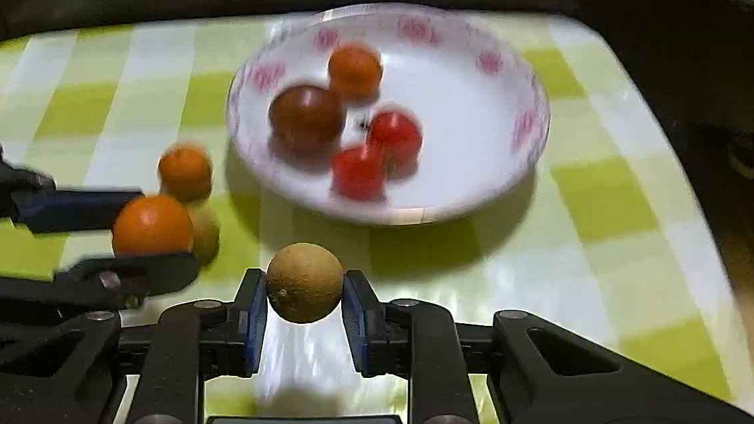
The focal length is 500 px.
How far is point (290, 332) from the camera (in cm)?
21.5
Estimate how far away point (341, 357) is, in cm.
20.4
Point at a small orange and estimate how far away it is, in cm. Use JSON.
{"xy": [186, 169], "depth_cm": 26.4}
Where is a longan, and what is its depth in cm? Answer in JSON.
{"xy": [306, 280], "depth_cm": 14.1}
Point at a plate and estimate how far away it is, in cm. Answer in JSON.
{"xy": [517, 159], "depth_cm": 23.9}
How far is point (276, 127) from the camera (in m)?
0.270
